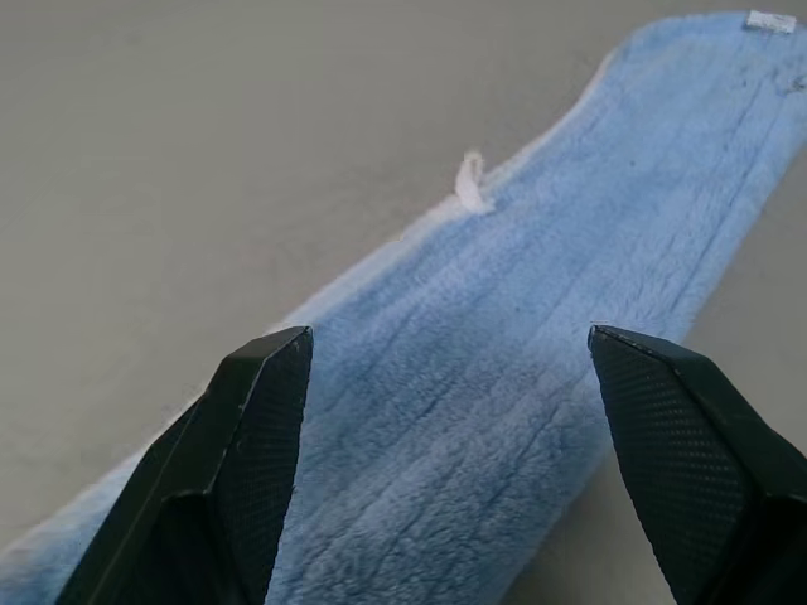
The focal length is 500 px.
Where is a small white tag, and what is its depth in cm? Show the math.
Position in the image: (783, 24)
Endpoints: (748, 18), (795, 26)
Size in the image = sqrt((795 - 748)^2 + (26 - 18)^2) = 48 px
True size ≈ 2.0 cm
Distance = focal length * true size / size in the image = 500 * 2.0 / 48 = 20.8 cm
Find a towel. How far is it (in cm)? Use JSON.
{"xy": [455, 427], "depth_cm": 11.5}
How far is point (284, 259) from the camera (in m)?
0.154
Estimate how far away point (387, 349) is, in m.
0.126
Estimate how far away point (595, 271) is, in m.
0.150
